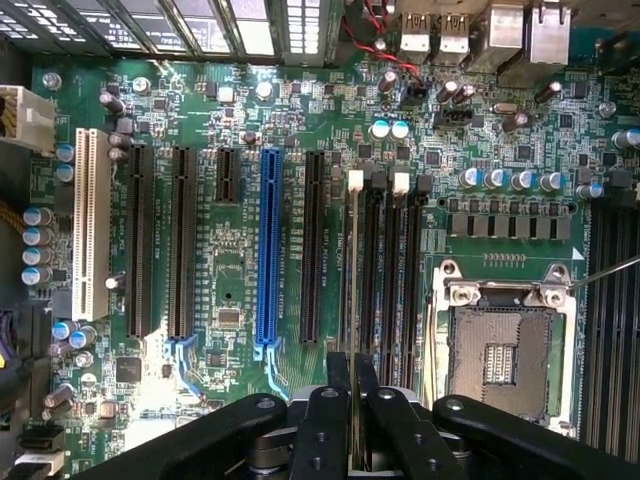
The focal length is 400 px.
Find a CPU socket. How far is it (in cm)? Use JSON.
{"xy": [505, 345], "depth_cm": 19.4}
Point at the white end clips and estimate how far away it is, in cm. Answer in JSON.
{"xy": [357, 180], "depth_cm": 17.3}
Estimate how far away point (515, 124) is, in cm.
18.4
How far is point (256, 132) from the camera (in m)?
0.189
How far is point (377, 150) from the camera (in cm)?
19.1
